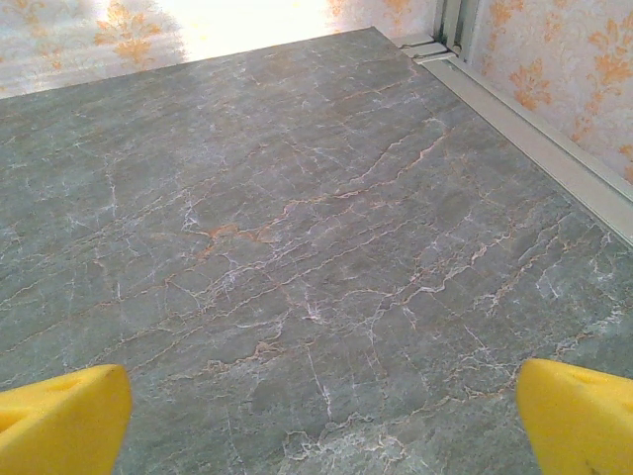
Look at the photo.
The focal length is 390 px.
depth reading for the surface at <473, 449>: 14.4 cm
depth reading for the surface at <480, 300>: 18.7 cm
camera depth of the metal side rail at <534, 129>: 31.3 cm
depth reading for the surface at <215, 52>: 40.7 cm
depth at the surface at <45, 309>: 20.1 cm
